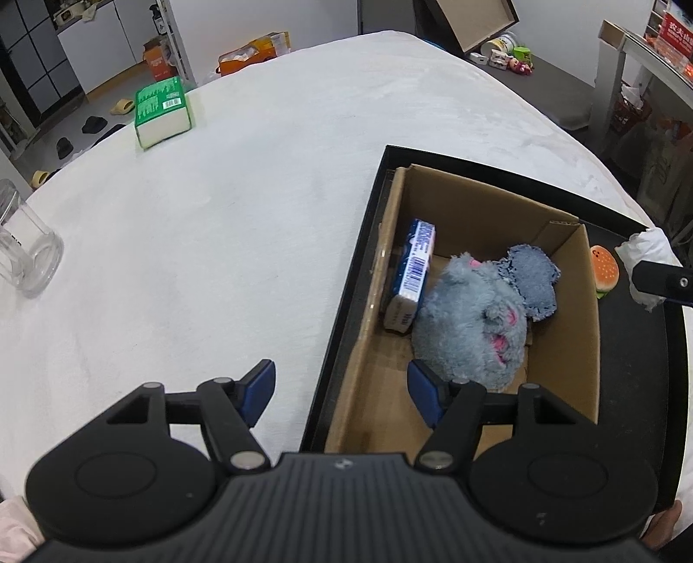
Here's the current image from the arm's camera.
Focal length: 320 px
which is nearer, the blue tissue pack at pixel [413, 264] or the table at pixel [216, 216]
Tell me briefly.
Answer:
It's the blue tissue pack.
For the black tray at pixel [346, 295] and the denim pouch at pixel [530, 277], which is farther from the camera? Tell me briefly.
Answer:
The black tray sits farther back.
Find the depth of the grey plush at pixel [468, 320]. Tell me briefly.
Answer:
The depth is 7.4 inches.
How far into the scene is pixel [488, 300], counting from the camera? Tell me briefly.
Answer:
7.5 inches or so.
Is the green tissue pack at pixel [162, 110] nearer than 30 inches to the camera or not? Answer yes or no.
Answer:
yes
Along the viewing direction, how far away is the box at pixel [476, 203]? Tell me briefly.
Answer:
Somewhere near 8.4 inches.
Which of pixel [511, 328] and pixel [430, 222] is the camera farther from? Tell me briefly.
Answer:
Pixel [430, 222] is further.
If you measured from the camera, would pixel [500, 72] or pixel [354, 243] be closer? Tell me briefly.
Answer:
Pixel [354, 243] sits closer.
